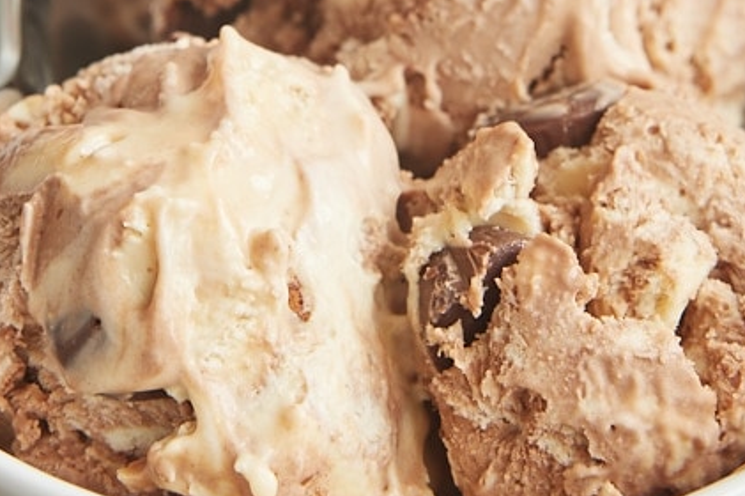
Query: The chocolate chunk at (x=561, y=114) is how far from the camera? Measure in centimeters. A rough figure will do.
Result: The range from the camera to the chocolate chunk at (x=561, y=114) is 28cm.
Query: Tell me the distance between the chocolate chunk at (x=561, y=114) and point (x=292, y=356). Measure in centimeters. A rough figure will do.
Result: Taking depth into account, the chocolate chunk at (x=561, y=114) and point (x=292, y=356) are 4cm apart.
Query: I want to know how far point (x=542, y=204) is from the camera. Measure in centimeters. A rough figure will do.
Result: Point (x=542, y=204) is at a depth of 27cm.
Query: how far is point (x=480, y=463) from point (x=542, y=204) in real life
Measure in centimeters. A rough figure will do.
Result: As the crow flies, point (x=542, y=204) to point (x=480, y=463) is 3cm.
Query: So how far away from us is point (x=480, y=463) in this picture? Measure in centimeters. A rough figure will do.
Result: Looking through the camera, point (x=480, y=463) is about 26cm away.
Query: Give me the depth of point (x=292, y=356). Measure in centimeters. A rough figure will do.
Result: Point (x=292, y=356) is at a depth of 26cm.
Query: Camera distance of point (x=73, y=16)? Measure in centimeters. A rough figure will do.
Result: In this image, the depth of point (x=73, y=16) is roughly 33cm.
